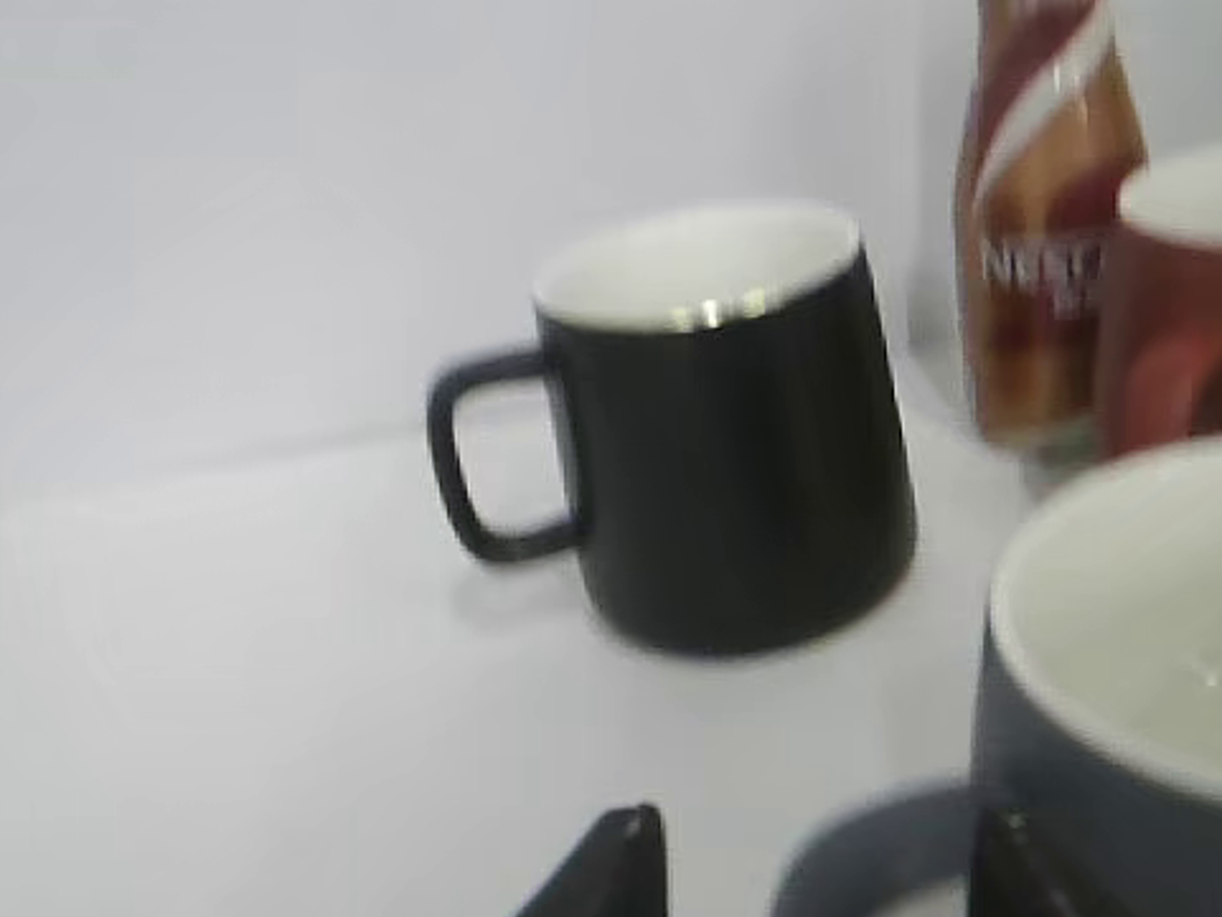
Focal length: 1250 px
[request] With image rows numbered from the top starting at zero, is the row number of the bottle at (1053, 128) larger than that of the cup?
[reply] no
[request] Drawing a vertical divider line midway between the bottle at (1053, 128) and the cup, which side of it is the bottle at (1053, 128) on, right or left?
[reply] right
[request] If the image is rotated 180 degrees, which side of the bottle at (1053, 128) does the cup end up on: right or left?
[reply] right
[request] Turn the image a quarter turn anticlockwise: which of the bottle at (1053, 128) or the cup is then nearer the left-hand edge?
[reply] the bottle
